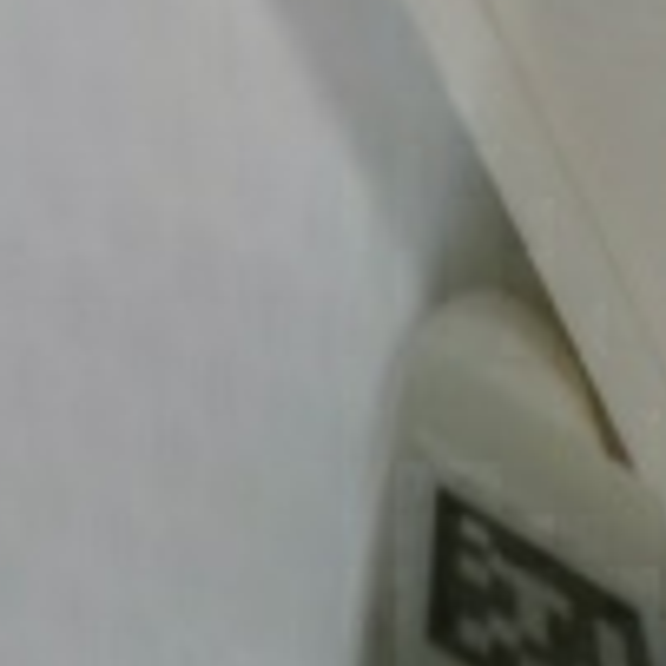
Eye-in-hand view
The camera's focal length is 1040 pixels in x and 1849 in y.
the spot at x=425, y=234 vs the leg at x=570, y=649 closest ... leg at x=570, y=649
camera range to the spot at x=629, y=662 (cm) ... 9
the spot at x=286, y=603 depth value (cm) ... 15
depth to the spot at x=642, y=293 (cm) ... 11
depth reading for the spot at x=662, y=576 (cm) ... 10
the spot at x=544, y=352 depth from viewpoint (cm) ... 13
